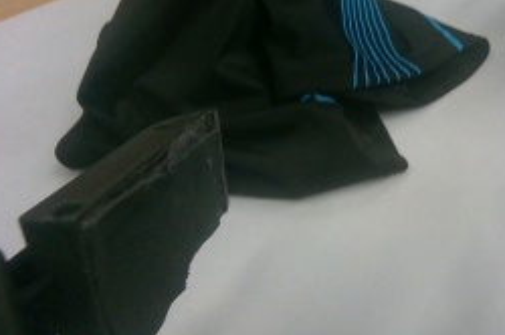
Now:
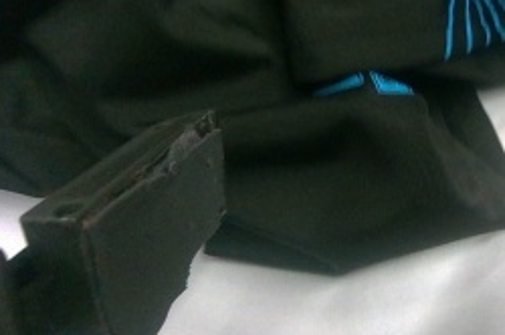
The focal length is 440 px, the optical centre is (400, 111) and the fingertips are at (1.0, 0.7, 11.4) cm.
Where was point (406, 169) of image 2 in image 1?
[332, 137]
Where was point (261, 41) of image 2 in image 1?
[257, 81]
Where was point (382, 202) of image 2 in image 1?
[320, 156]
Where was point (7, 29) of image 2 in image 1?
[125, 81]
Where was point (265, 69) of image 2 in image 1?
[260, 94]
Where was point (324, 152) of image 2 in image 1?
[290, 130]
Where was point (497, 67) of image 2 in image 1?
[389, 98]
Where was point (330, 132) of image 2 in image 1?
[293, 119]
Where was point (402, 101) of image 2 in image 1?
[329, 106]
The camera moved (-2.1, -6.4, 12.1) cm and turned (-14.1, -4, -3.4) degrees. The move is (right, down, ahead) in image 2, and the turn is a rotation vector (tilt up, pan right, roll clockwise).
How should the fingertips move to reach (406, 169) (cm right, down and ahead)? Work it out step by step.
Match in image 1: (332, 137)
Lens distortion: small
With the camera's turn undone = (332, 137) rotated by (14.1, 4, 3.4) degrees = (364, 25)
Parallax in y = 25 − 169 = -144 px
Pixels from centre = 25 − 111 = -86 px
Depth = (focal length × move down − pixels from centre × move ahead) ÷ parallax = (440 × (-6.4) − (-86) × 12.1) ÷ (-144) = (-2816 − (-1040.6)) ÷ (-144) = -1775.4 ÷ (-144) = 12.3 cm
Right of the camera = (x − centre x) × depth ÷ focal length = (406 − 400) × 12.3 ÷ 440 = 0.2 cm
Down from the camera = (y − centre y) × depth ÷ focal length = (169 − 111) × 12.3 ÷ 440 = 1.6 cm
From the fingertips = (right, down, depth) − fingertips = (0.2, 1.6, 12.3) − (1.0, 0.7, 11.4) = (-0.8, 0.9, 0.9) cm
Between the fingers? maybe
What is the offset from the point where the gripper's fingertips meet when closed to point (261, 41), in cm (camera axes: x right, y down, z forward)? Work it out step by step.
Match in image 1: (257, 81)
Lens distortion: small
With the camera's turn undone = (257, 81) rotated by (14.1, 4, 3.4) degrees = (289, -38)
Parallax in y = -38 − 41 = -79 px
Pixels from centre = -38 − 111 = -149 px
Depth = (focal length × move down − pixels from centre × move ahead) ÷ parallax = (440 × (-6.4) − (-149) × 12.1) ÷ (-79) = (-2816 − (-1802.9)) ÷ (-79) = -1013.1 ÷ (-79) = 12.8 cm
Right of the camera = (x − centre x) × depth ÷ focal length = (261 − 400) × 12.8 ÷ 440 = -4.0 cm
Down from the camera = (y − centre y) × depth ÷ focal length = (41 − 111) × 12.8 ÷ 440 = -2.0 cm
From the fingertips = (right, down, depth) − fingertips = (-4.0, -2.0, 12.8) − (1.0, 0.7, 11.4) = (-5.0, -2.7, 1.4) cm
Between the fingers? no
